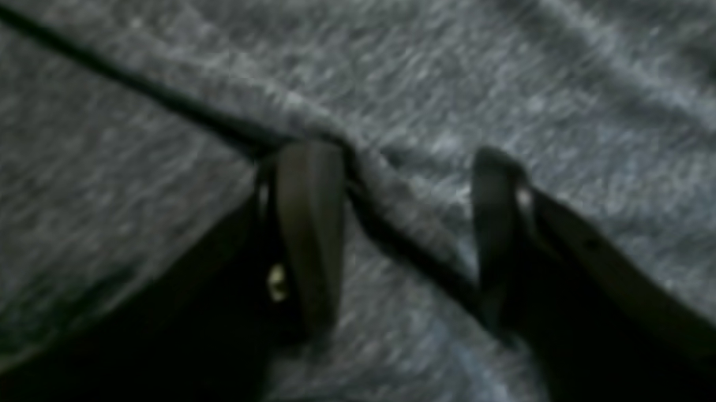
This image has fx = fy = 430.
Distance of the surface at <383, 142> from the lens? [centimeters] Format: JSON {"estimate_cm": 12.4}
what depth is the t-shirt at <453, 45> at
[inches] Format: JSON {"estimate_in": 4.9}
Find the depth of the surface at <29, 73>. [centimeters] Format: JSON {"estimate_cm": 9.6}
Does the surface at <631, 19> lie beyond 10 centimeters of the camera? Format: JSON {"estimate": true}
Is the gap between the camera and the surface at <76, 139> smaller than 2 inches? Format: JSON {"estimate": false}
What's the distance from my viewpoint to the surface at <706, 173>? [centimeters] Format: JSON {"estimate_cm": 14.7}
